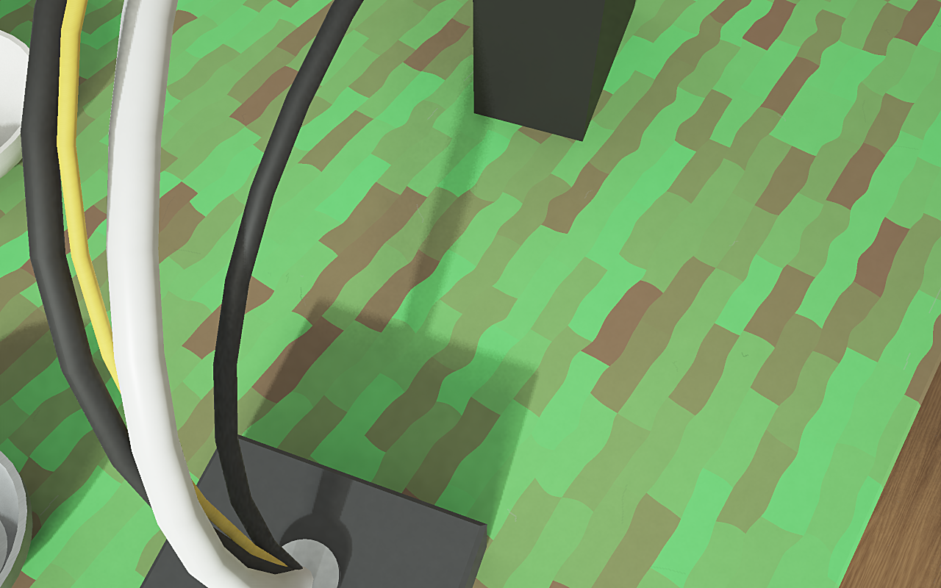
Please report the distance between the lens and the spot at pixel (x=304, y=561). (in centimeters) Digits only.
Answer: 28.8
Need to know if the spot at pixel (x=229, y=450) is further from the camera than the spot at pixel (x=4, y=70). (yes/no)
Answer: No
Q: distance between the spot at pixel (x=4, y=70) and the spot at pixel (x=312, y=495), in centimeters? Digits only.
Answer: 32.3
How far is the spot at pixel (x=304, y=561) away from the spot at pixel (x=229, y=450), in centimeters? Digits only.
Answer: 7.4
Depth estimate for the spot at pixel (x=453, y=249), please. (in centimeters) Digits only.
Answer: 40.9
